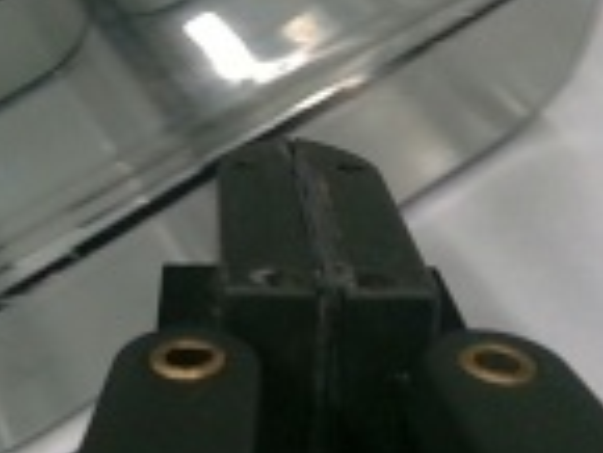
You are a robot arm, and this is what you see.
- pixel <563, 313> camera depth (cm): 15
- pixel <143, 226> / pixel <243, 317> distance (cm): 3
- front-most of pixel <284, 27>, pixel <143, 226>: pixel <143, 226>
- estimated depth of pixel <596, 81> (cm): 17
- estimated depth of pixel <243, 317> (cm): 8
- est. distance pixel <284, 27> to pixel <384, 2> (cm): 2
